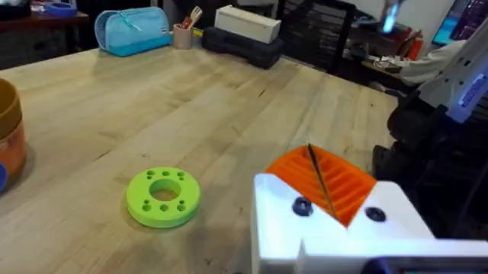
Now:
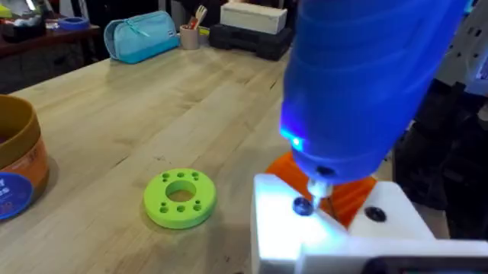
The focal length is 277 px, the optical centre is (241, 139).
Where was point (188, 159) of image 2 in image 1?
[174, 158]
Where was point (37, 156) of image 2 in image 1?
[16, 141]
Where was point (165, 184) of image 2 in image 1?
[149, 182]
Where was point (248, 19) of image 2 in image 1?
[242, 25]
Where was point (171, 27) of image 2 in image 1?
[164, 24]
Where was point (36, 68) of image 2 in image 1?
[13, 50]
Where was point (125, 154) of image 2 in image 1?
[108, 148]
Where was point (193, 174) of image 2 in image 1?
[178, 174]
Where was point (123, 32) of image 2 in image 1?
[116, 23]
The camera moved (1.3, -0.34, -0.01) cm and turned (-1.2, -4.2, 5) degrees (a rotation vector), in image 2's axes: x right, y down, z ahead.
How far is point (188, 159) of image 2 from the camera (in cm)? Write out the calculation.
Match in image 1: (174, 158)
Lens distortion: small
With the camera's turn undone = (174, 158) rotated by (1.2, 4.2, -5) degrees = (197, 157)
Shift in x = 197 - 188 = 9 px, too small to triangulate
Estimated depth ~ 43.4 cm
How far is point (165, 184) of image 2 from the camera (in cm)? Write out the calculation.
Match in image 1: (149, 182)
Lens distortion: small
With the camera's turn undone = (149, 182) rotated by (1.2, 4.2, -5) degrees = (175, 182)
Shift in x = 175 - 165 = 10 px
Pixels from centre = 175 - 241 = -66 px
Depth = (focal length * move right - pixels from centre * move ahead) / shift = (277 * 1.3 - (-66) * (-0.01)) / 10 = (360.1 - 0.66) / 10 = 359.44 / 10 = 35.9 cm
